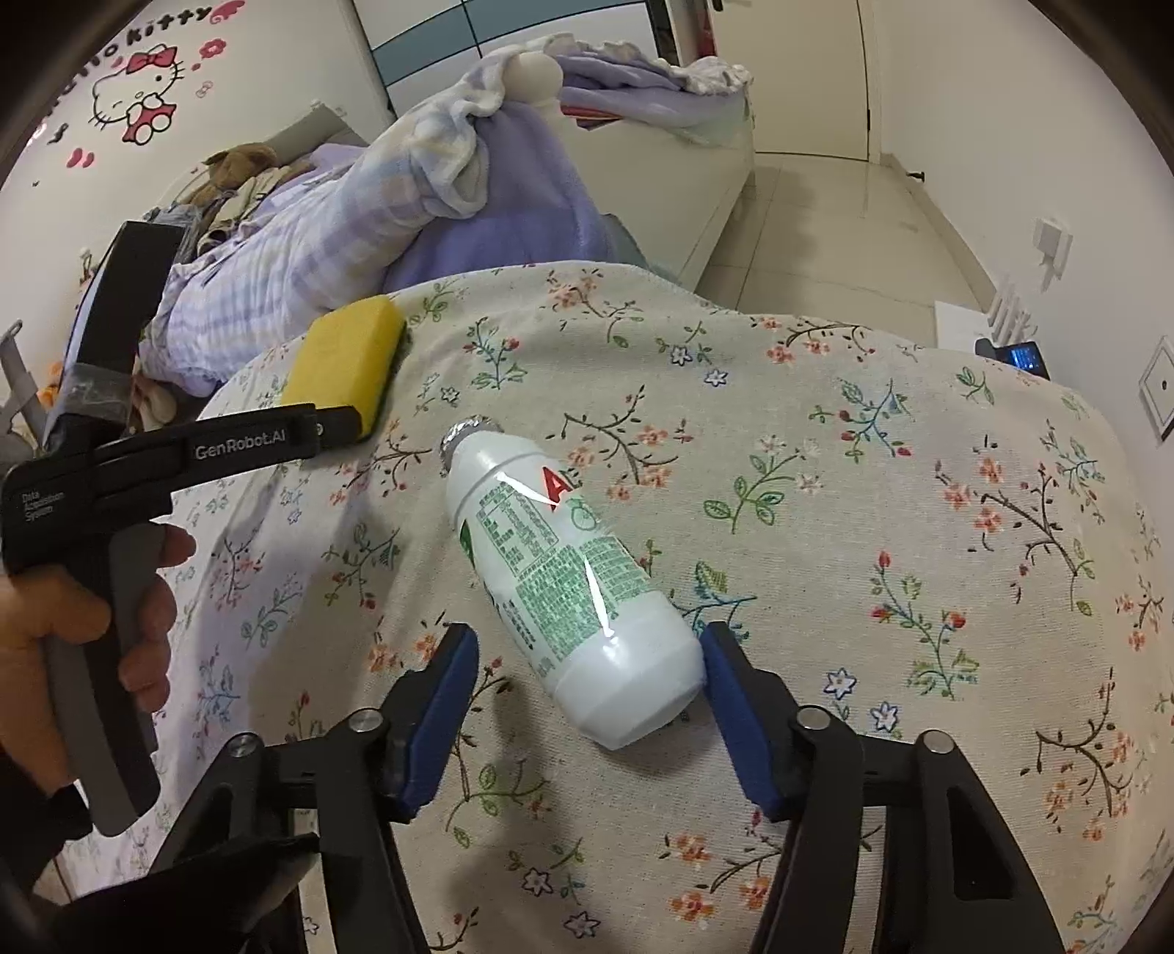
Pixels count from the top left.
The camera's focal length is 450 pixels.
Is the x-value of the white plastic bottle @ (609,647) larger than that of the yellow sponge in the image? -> yes
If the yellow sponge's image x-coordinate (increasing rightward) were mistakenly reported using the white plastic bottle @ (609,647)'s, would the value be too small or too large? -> too large
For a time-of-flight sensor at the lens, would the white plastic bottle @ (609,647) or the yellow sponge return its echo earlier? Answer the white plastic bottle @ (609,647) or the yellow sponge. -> the white plastic bottle
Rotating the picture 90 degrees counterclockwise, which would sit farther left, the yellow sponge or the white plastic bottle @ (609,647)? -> the yellow sponge
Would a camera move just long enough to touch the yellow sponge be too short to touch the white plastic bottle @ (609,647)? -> no
